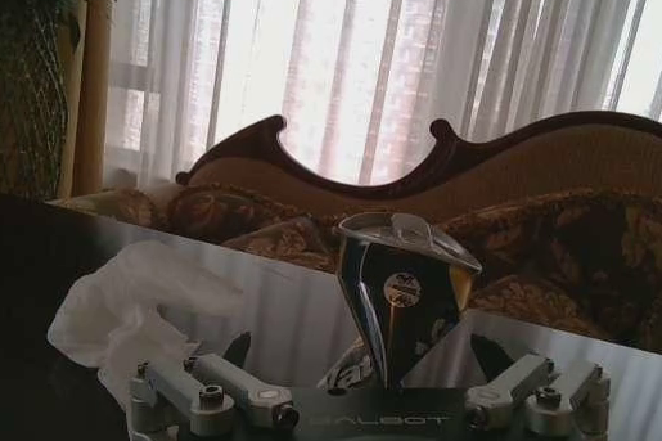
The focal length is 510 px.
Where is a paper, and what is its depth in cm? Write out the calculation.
Location: (143, 301)
Endpoints: (79, 364), (197, 263)
Apparent size = sqrt((197 - 79)^2 + (364 - 263)^2) = 155 px
Actual size: about 7.0 cm
Depth = focal length * actual size / apparent size = 510 * 7.0 / 155 = 23.0 cm
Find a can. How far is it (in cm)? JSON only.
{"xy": [395, 297], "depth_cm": 16.5}
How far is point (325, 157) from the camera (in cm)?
226.2
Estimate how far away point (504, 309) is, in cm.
114.5
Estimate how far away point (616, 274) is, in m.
1.212
